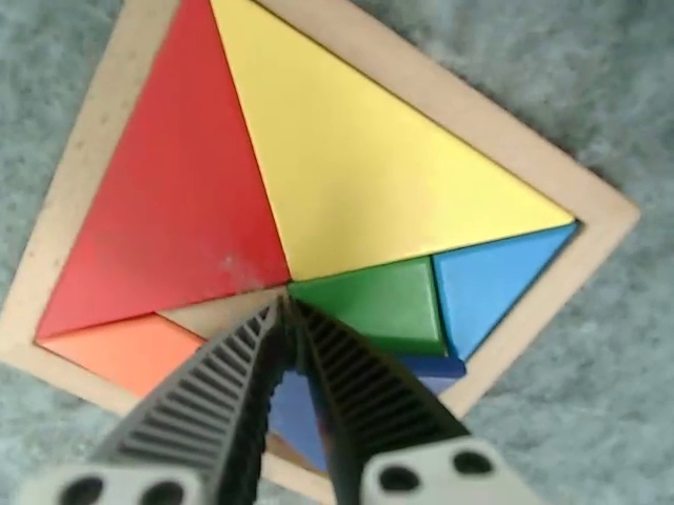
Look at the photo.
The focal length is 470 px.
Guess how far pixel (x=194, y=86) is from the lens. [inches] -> Around 4 in.
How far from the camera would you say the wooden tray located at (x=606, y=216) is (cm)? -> It's roughly 11 cm from the lens.
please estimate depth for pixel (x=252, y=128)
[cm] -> It's about 10 cm away.
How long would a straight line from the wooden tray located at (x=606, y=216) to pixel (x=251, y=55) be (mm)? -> That's roughly 88 mm.
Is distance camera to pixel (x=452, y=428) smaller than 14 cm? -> Yes.
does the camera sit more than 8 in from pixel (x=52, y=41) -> No.
